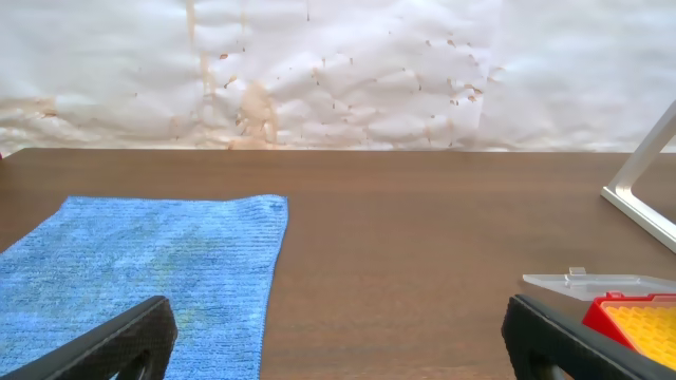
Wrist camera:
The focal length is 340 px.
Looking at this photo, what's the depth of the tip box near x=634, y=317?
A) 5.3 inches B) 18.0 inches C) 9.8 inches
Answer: C)
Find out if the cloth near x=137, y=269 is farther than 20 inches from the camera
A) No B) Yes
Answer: A)
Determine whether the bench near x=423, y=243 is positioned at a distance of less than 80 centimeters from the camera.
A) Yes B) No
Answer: A)
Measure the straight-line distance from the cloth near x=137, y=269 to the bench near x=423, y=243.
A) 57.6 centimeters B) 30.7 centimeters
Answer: B)
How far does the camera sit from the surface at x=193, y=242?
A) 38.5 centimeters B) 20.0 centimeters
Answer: A)
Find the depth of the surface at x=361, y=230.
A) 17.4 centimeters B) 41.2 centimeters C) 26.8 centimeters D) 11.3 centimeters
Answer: B)
